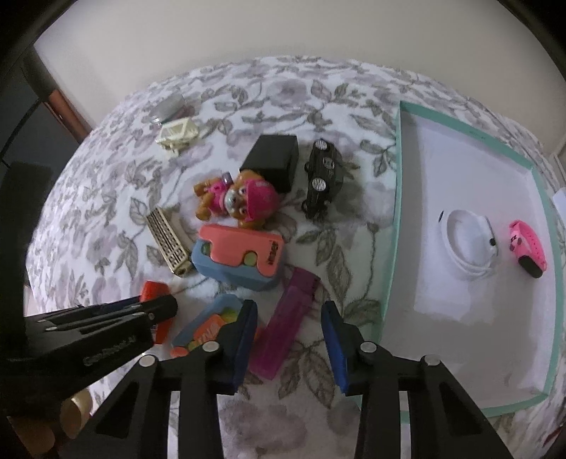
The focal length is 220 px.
the purple case at pixel (270, 351) span across ... 0.8in.
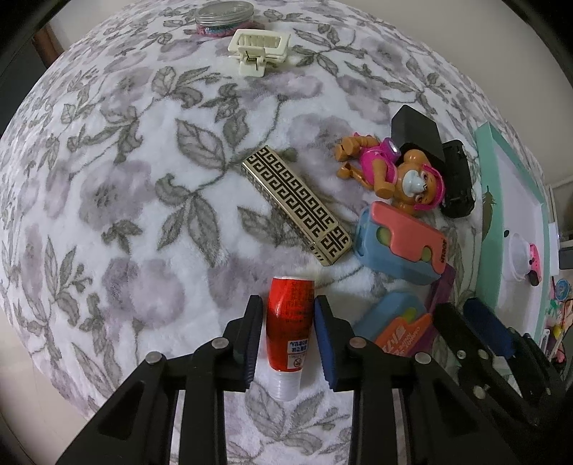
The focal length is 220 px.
the red glue tube at pixel (291, 296) span across ... 0.9in.
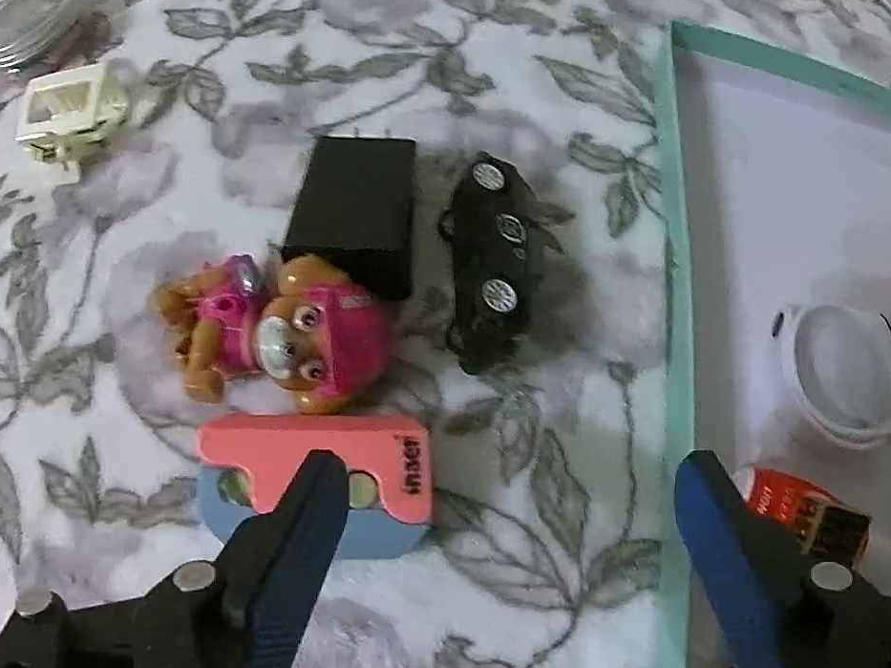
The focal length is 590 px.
the black toy car at pixel (491, 227) span across ... 1.1in.
